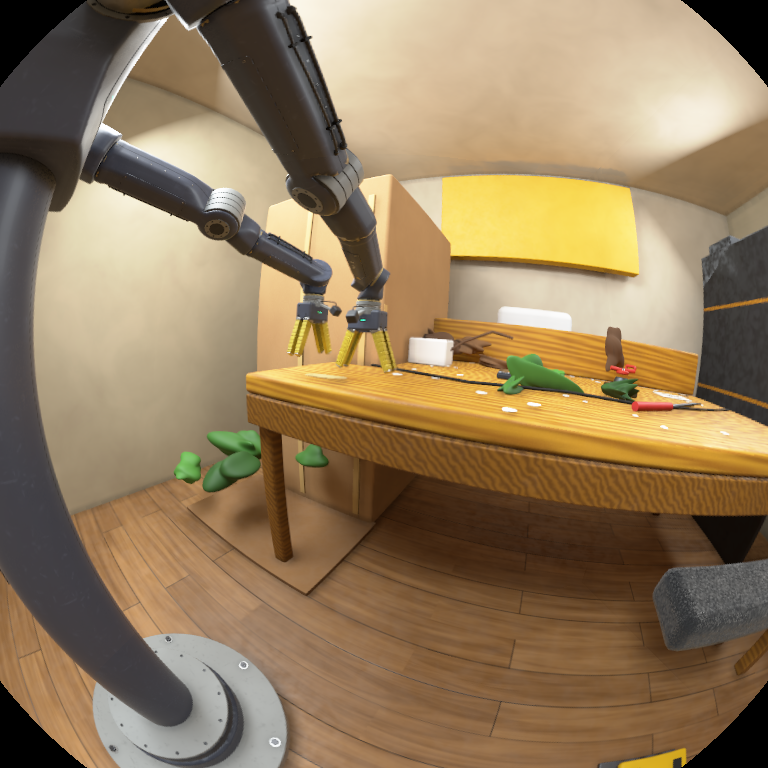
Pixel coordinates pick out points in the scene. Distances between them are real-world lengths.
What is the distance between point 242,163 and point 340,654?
2.535 meters

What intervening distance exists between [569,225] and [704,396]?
5.048 ft

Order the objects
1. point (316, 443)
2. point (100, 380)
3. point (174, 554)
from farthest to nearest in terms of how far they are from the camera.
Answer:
1. point (100, 380)
2. point (174, 554)
3. point (316, 443)

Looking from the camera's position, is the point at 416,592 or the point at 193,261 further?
the point at 193,261

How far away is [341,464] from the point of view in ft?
4.155

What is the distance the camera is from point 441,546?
112.2 cm

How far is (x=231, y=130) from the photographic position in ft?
4.006

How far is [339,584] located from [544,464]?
841 millimetres

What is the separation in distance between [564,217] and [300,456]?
2291mm

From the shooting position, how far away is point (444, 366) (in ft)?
4.173

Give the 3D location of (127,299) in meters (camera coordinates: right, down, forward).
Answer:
(-1.282, -0.422, 1.023)

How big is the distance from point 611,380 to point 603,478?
1191 mm

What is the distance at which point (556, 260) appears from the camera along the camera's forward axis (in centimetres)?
169.7

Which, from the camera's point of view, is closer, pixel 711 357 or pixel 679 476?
pixel 679 476

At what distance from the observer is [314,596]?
31.71 inches

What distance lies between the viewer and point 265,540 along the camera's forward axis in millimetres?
1034

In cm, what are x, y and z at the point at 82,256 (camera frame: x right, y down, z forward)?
(-139.4, -59.0, 73.6)

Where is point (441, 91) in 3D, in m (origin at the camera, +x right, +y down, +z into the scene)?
(0.323, -1.645, 1.034)

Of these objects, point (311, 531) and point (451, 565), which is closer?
point (451, 565)

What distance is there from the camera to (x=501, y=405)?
60.4 centimetres

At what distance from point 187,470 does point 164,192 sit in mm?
1109

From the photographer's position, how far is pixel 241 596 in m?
0.736

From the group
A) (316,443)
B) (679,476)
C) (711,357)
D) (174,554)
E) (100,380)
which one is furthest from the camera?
(711,357)
